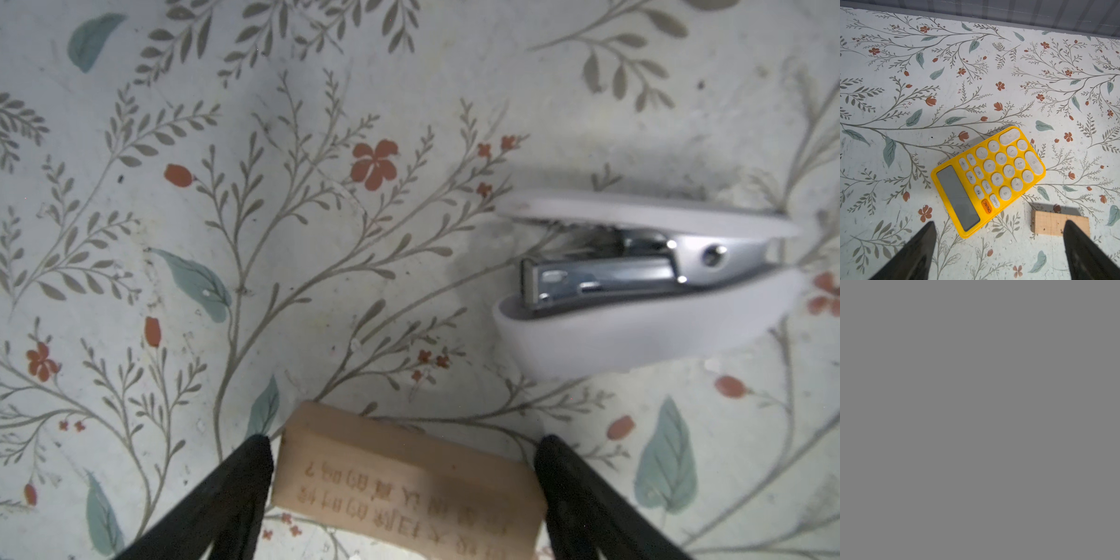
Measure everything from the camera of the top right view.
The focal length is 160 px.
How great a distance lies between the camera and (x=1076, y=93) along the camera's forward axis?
0.916ft

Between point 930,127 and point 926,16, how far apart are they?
231 millimetres

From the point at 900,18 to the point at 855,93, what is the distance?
0.531 ft

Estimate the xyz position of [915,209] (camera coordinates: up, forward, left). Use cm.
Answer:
(-8.0, 20.5, 7.7)

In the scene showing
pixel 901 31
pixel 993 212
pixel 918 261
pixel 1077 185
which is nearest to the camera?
pixel 918 261

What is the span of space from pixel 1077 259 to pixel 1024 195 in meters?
0.143

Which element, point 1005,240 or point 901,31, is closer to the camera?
point 1005,240

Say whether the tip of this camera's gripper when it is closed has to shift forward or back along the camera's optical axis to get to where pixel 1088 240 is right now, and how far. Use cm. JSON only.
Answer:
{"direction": "back", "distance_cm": 2.2}

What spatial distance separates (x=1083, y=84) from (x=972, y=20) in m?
0.266

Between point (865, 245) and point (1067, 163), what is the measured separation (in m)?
0.277

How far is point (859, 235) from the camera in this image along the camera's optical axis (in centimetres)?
19.5

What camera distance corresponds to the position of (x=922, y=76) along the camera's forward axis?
0.895 feet

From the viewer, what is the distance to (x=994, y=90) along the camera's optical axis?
0.272m

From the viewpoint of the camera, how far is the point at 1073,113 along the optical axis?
0.264 metres

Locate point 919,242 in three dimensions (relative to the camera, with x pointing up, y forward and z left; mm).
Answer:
(-46, 80, 28)

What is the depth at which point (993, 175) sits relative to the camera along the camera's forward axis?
207mm

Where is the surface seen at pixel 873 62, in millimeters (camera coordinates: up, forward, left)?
(117, 277, 168)

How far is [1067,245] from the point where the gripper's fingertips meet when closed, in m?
0.040

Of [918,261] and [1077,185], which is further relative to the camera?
[1077,185]

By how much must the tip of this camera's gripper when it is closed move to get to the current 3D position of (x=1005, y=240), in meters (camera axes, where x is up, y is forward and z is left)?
(-0.068, 0.102, -0.022)

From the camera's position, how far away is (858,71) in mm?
270

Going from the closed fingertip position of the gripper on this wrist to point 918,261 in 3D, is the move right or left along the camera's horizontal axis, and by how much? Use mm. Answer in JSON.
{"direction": "left", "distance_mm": 40}

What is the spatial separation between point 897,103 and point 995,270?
25.0 cm

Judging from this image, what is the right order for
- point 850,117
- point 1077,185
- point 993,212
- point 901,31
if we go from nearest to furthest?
point 993,212
point 1077,185
point 850,117
point 901,31

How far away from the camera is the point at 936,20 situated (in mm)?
318

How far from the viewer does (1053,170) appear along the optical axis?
0.747 ft
